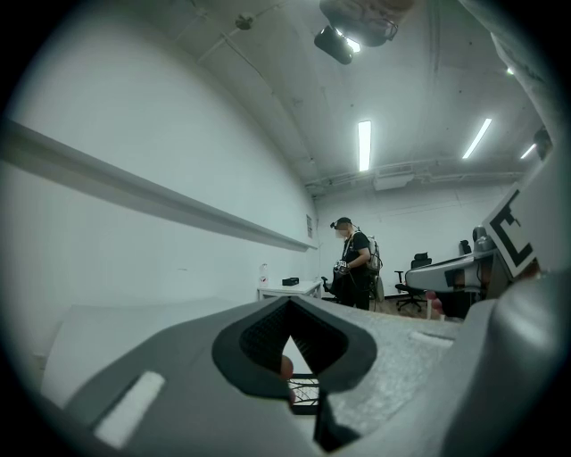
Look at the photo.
Check if point (196, 157) is closer to camera than point (220, 289). Write 1 for yes and 0 for no.
=> 1
Which of the two, point (251, 287) or point (364, 119), is further from the camera?
=> point (364, 119)
Checking: how far is point (333, 114) from my camera right now? Write numbers in words.
=> one hundred seventy-three centimetres
I want to know how far point (220, 289) is from point (364, 119). Write numbers in words.
=> three hundred fifteen centimetres
Say how far point (333, 114) is from point (196, 157). Write numbers in words.
=> two hundred fifteen centimetres
how far away is point (273, 283) from the camera in this shot
Write numbers in words.
=> one hundred seventy-two centimetres
How far does the camera sit from point (277, 121)? Write numbers in words.
=> one hundred seventy-three centimetres
